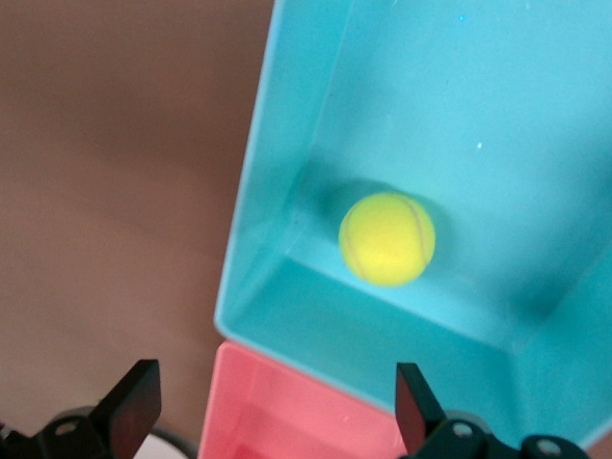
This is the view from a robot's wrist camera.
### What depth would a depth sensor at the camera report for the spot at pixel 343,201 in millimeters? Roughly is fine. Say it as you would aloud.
Three hundred twenty millimetres.

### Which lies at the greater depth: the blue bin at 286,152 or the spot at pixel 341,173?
The spot at pixel 341,173.

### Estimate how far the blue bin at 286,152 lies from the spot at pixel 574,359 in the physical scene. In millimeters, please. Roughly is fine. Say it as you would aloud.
Two hundred thirty millimetres.

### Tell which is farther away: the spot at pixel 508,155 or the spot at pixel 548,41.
The spot at pixel 508,155.

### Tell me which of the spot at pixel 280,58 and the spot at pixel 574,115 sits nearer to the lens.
The spot at pixel 280,58.

